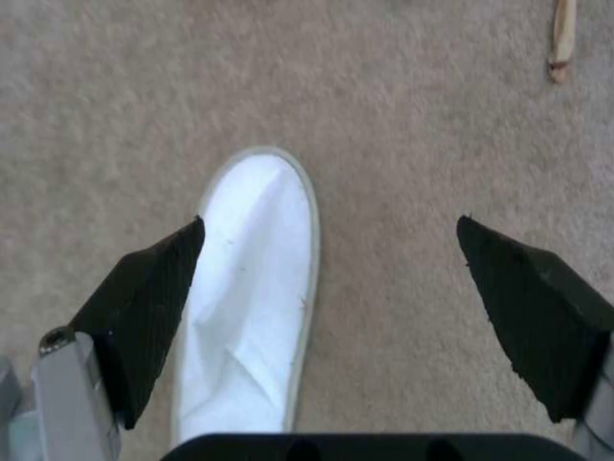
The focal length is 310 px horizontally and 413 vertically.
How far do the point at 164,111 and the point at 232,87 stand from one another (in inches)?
2.72

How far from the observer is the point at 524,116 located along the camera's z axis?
0.999 ft

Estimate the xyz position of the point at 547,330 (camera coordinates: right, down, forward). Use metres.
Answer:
(0.062, 0.019, 0.079)

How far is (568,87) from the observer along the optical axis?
0.313 m

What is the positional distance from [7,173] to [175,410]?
23.7cm

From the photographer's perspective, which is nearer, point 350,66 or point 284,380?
point 284,380

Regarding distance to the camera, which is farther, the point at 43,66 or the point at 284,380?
the point at 43,66

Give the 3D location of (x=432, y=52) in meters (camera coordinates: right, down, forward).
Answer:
(0.130, -0.141, 0.321)

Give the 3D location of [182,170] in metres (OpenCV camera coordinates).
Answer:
(-0.118, -0.042, 0.285)

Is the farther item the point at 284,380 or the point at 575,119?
the point at 575,119

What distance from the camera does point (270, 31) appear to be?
325mm

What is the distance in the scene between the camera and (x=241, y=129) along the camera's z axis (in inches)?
11.66

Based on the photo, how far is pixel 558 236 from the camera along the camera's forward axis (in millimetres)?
275

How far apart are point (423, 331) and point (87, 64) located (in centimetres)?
38.1

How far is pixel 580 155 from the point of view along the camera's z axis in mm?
294

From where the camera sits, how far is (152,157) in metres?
0.288

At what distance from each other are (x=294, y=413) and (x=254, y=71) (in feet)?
0.801

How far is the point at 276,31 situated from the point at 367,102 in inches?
4.46

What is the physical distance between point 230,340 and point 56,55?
0.298m

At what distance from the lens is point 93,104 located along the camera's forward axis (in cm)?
30.1

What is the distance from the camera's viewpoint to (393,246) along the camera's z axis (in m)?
0.270
